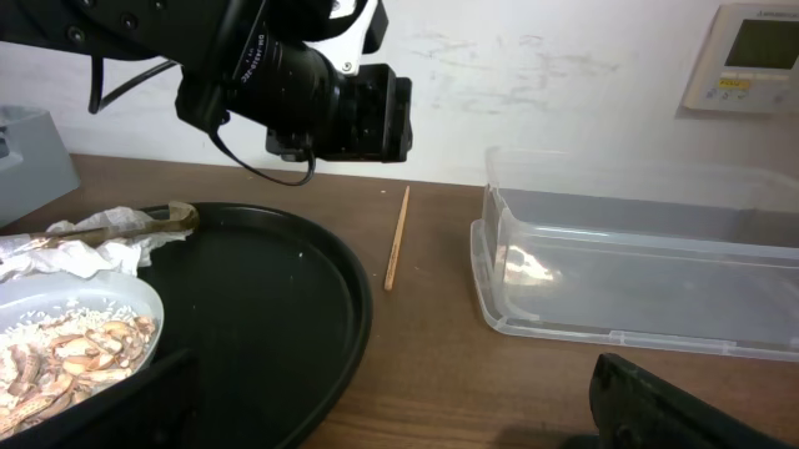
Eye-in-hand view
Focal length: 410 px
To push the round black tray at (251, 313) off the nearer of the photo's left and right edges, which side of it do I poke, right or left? right
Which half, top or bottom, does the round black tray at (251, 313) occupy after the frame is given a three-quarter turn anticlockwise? top
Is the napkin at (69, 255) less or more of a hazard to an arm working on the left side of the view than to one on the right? more
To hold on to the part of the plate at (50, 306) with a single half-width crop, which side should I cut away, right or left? right
